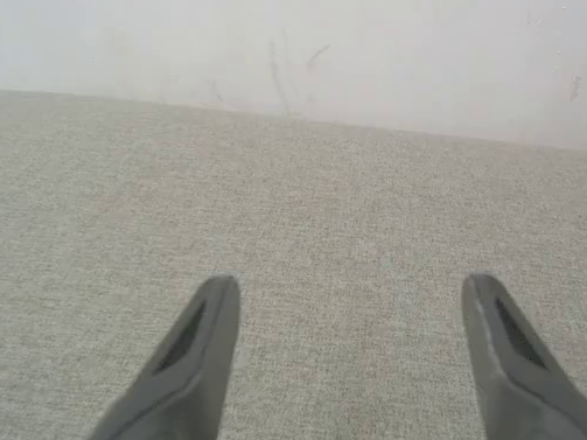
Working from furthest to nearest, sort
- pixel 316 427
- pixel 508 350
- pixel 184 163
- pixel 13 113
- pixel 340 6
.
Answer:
1. pixel 340 6
2. pixel 13 113
3. pixel 184 163
4. pixel 316 427
5. pixel 508 350

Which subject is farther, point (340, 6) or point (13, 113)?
point (340, 6)

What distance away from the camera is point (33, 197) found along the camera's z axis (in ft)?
0.970

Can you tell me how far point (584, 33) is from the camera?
0.440 metres

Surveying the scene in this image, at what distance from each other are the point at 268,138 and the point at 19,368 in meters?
0.199

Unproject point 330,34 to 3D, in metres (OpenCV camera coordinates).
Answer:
(0.031, -0.156, 0.483)

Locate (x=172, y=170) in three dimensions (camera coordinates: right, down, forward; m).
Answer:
(-0.063, -0.026, 0.316)

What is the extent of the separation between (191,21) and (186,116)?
0.142 metres

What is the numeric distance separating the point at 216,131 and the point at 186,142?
2.4 centimetres

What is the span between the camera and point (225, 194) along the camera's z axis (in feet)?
0.970

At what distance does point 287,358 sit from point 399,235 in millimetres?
88

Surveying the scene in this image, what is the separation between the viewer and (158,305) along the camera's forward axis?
0.752ft

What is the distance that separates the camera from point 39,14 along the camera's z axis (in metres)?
0.521

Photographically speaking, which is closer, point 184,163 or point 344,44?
point 184,163

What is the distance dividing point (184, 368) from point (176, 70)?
48.0cm

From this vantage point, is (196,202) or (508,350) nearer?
(508,350)

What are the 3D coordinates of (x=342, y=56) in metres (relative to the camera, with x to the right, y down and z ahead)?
(0.042, -0.140, 0.492)

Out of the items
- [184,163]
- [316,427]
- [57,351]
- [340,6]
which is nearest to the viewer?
[316,427]

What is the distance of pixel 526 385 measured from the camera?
7.4 cm

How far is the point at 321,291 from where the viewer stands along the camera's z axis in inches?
9.15

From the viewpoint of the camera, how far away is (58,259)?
0.831 feet

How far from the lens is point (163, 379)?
0.273 ft
